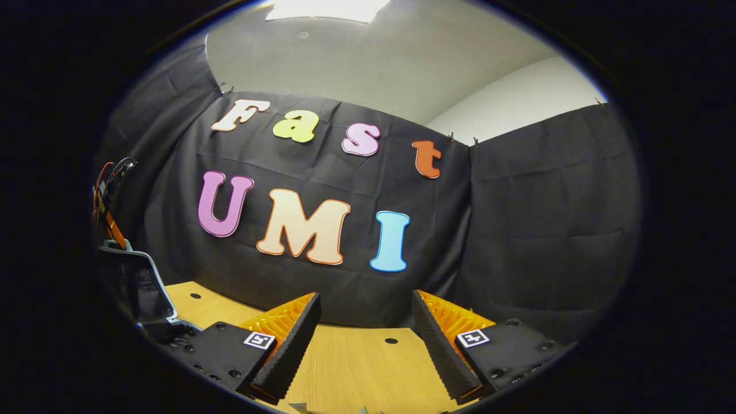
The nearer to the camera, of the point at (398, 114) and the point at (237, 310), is the point at (237, 310).
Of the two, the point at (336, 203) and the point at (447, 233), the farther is the point at (447, 233).
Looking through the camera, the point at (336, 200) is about 75.8 centimetres away.
